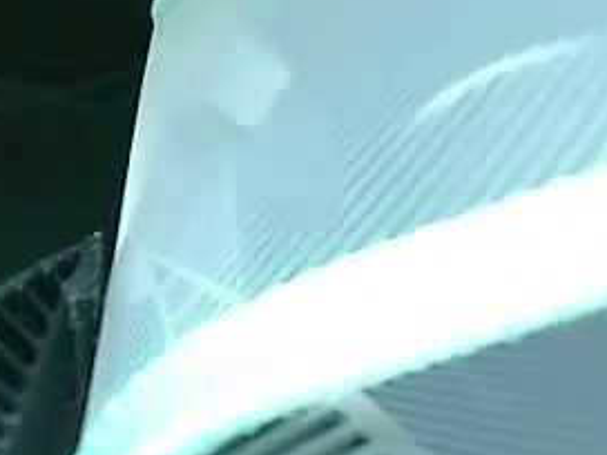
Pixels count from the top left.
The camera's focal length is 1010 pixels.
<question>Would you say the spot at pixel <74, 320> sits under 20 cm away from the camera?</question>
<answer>yes</answer>
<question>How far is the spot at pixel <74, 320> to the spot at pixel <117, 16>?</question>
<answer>13.7 cm</answer>
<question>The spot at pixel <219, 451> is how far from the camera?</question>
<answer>9.5 cm</answer>
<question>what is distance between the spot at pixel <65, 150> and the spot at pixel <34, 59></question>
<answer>2.5 cm</answer>
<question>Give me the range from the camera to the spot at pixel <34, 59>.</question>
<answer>24.5 cm</answer>
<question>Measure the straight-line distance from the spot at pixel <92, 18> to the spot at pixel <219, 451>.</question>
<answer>17.0 cm</answer>
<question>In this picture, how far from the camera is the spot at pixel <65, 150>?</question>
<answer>25.2 cm</answer>
